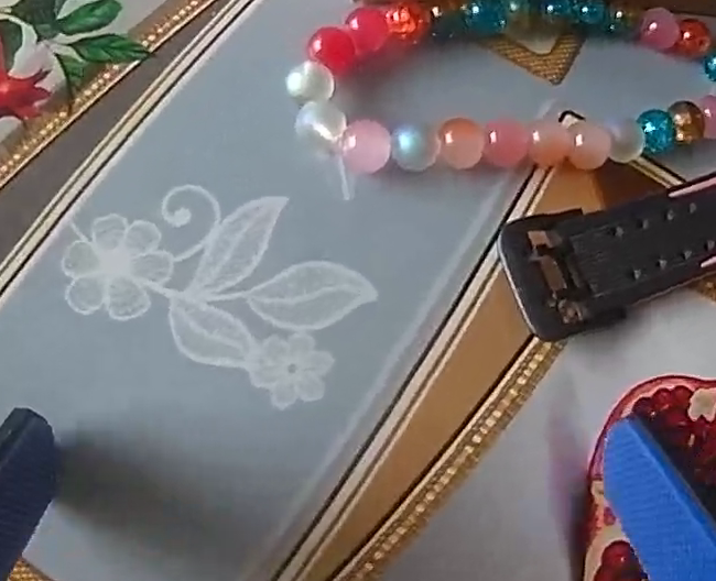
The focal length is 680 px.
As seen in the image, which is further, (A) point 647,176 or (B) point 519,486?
(A) point 647,176

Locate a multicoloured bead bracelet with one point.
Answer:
[497,141]

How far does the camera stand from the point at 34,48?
135mm

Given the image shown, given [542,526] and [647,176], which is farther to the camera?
[647,176]

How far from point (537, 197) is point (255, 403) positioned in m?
0.069

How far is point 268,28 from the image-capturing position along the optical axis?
0.141 meters

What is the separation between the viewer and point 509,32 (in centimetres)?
14.7

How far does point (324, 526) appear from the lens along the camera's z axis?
0.367 feet

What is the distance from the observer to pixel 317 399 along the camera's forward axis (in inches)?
4.64

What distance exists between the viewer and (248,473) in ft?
0.371

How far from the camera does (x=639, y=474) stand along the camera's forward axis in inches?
3.92

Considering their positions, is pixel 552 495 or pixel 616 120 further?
pixel 616 120

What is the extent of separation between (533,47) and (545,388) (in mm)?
78

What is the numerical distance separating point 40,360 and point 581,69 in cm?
13.1

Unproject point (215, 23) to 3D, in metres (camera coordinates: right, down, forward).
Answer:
(-0.032, -0.060, 0.141)

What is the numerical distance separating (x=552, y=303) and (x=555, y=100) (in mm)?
49

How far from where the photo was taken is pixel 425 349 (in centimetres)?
12.2

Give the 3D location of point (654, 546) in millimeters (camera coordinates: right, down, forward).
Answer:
(46, 40, 92)
